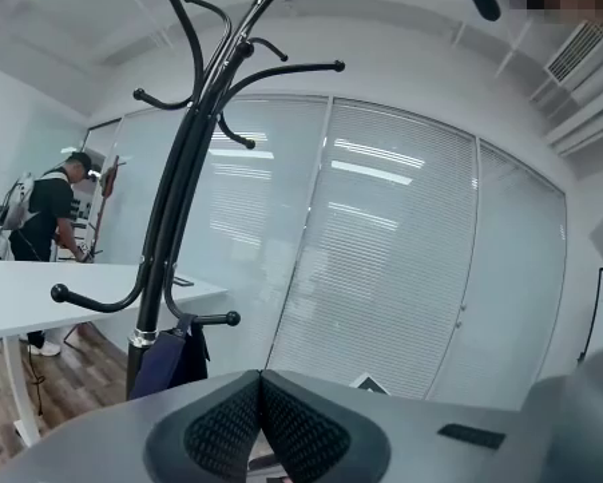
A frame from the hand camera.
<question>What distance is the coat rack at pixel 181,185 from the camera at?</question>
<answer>Approximately 234 mm.</answer>
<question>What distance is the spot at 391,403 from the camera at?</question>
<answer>Approximately 64 mm.</answer>
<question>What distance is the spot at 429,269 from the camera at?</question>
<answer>Approximately 1124 mm.</answer>
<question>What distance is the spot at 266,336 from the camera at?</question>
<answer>Approximately 1171 mm.</answer>
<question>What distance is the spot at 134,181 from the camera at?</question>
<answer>Approximately 1433 mm.</answer>
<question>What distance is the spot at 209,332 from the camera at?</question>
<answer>Approximately 1200 mm.</answer>
